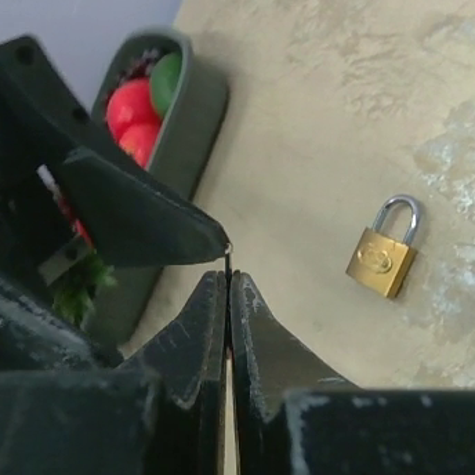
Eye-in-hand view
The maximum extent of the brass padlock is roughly 2.3 in.
